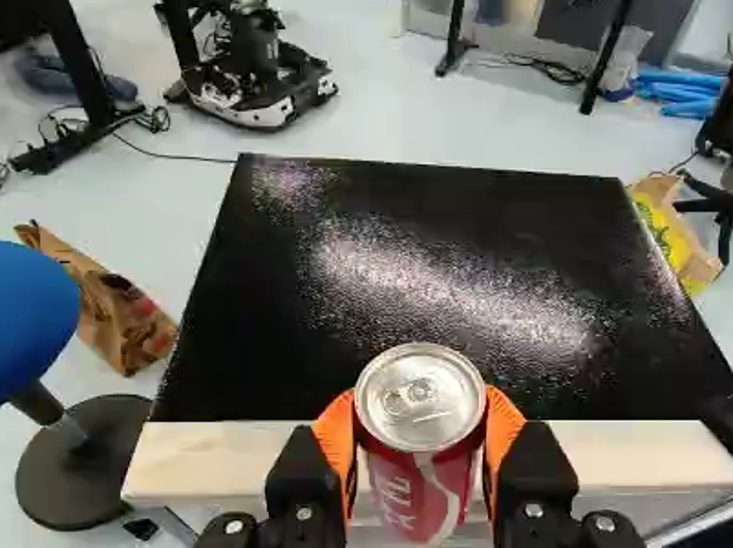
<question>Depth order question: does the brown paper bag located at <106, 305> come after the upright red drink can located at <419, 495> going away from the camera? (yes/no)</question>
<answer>Yes</answer>
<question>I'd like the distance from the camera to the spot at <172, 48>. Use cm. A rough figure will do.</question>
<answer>280</answer>
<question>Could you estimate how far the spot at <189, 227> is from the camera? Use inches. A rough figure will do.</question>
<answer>67</answer>
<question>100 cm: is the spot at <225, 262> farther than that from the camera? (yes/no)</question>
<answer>No</answer>
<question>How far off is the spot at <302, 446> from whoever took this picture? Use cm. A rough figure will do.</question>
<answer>15</answer>
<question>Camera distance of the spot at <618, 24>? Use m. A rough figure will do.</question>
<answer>2.34</answer>
